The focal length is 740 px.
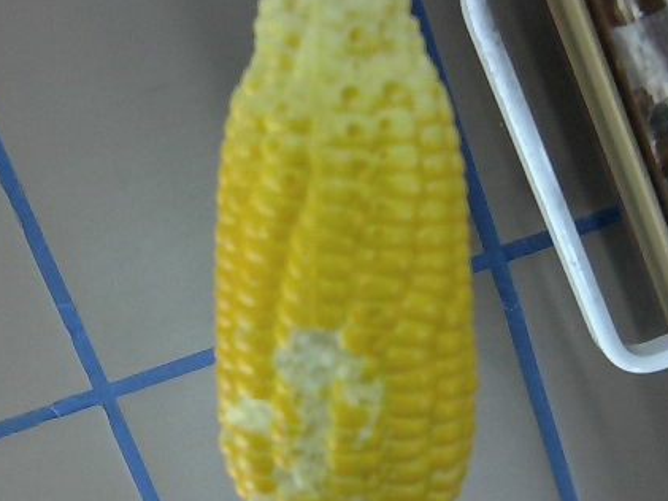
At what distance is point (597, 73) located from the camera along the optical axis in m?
0.27

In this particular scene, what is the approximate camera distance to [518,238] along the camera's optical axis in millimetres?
427

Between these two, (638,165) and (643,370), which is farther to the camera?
(643,370)

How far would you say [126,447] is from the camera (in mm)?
438

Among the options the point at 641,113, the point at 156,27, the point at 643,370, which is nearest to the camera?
the point at 641,113

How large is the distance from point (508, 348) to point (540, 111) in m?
0.14

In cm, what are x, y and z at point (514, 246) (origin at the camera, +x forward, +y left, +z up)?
(42.8, -10.3, 0.2)

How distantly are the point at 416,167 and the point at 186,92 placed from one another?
1.028 feet

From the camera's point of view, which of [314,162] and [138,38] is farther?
[138,38]

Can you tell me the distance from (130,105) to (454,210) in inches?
12.64

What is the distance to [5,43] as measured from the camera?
39.0cm

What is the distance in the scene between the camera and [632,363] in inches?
11.21

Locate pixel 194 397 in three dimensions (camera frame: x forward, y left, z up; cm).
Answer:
(43.4, 8.4, -8.8)

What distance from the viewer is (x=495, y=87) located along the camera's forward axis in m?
0.26

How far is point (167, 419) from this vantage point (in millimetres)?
436

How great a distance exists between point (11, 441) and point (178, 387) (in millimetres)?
108

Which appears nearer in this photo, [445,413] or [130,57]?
[445,413]

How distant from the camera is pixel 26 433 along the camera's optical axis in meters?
0.43

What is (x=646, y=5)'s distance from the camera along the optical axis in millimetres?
226

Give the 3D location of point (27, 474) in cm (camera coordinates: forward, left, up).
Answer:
(43.7, 18.8, -13.8)

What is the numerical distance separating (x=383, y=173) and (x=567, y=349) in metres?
0.36

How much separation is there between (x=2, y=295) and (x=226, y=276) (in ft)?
1.13

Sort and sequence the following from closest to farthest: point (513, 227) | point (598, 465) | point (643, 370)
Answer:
point (643, 370) < point (513, 227) < point (598, 465)
